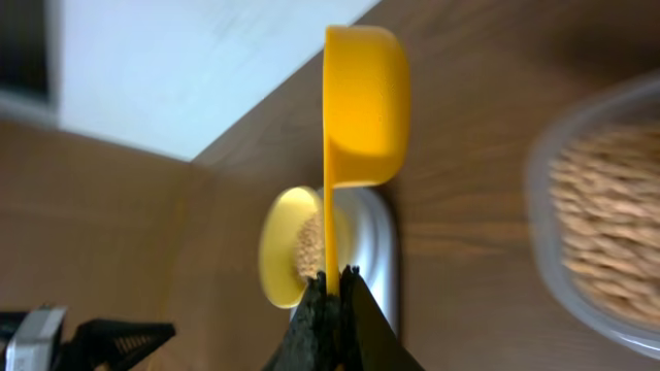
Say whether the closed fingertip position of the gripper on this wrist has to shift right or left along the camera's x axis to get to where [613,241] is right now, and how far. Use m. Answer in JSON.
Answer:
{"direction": "right", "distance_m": 0.132}

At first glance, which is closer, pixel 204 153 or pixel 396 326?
pixel 396 326

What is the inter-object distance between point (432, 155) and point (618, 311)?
200 millimetres

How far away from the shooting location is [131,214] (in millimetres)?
946

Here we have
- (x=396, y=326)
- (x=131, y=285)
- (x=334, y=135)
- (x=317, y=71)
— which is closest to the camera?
(x=334, y=135)

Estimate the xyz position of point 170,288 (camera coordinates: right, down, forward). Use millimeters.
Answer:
(-437, 292, 932)

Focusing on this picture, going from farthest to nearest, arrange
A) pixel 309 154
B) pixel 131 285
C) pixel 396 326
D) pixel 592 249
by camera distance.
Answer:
1. pixel 131 285
2. pixel 309 154
3. pixel 396 326
4. pixel 592 249

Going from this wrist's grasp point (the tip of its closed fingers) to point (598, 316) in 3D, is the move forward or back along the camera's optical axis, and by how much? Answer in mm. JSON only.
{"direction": "forward", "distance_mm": 51}

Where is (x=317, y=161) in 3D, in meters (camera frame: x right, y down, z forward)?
(-0.014, -0.033, 0.485)

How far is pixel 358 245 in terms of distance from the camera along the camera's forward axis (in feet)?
1.054

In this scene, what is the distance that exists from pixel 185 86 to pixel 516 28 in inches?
23.83

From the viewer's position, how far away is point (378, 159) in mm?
119

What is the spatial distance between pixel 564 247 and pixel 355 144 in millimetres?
128

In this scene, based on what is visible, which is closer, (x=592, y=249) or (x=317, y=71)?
(x=592, y=249)

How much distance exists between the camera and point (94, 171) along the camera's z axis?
916 mm

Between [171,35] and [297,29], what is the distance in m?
0.213

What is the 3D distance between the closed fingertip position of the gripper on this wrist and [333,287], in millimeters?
11

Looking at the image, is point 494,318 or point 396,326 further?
point 396,326

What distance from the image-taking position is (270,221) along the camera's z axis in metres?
0.382

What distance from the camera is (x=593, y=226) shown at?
6.30 inches

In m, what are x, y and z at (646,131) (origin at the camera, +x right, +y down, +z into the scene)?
(0.149, -0.024, 0.155)

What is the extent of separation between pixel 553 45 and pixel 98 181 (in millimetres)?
1045

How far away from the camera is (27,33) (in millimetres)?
590

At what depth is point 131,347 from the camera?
0.351 meters

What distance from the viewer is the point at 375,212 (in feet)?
1.084

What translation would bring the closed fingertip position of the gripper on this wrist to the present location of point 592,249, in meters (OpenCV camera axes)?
(0.126, -0.004, 0.062)

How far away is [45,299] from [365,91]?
1.010m
